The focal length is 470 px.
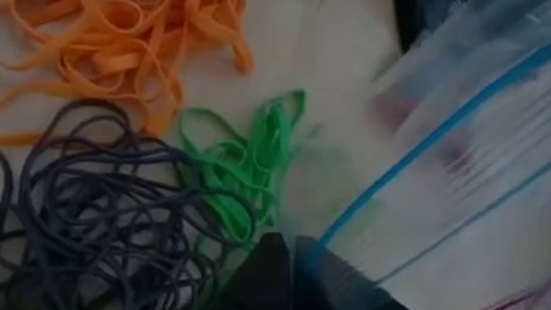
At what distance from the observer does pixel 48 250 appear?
186 millimetres

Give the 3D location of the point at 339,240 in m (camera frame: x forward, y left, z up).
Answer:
(0.295, -0.040, -0.054)

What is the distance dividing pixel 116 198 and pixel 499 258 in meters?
0.297

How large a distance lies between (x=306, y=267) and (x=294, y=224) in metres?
0.181

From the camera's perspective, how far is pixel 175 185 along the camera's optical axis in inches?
8.87

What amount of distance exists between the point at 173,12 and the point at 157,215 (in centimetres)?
10.2

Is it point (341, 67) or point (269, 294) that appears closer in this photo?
point (269, 294)

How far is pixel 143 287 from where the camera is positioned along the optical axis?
20.4cm

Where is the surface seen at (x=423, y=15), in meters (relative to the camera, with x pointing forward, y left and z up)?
(0.343, -0.105, 0.099)

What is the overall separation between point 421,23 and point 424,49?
0.72 inches

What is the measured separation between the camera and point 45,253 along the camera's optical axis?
18.4 cm

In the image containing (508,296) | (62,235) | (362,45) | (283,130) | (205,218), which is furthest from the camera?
(508,296)

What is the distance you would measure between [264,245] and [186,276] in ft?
0.462

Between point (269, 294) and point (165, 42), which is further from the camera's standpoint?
point (165, 42)

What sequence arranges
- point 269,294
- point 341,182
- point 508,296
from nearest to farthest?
point 269,294 < point 341,182 < point 508,296

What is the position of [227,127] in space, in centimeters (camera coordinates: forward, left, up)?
(25.1, 2.6, 1.5)

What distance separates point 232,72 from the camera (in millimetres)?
260

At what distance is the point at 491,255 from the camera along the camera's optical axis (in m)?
0.362

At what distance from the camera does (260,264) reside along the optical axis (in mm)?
82

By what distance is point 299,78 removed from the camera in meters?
0.285

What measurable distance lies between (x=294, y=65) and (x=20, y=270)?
18.5 cm

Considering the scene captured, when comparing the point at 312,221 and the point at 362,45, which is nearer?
the point at 312,221

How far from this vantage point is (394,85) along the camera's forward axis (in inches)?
12.96
